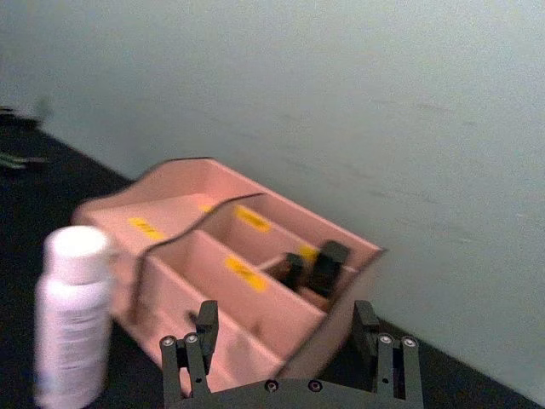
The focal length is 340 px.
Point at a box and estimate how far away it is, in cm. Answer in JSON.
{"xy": [201, 233], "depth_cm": 35.1}
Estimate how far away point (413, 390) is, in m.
0.113
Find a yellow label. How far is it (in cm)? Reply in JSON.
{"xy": [256, 281], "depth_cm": 31.4}
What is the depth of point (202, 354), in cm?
13.1
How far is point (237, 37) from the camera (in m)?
0.501
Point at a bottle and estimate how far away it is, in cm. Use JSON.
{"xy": [72, 321], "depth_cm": 22.1}
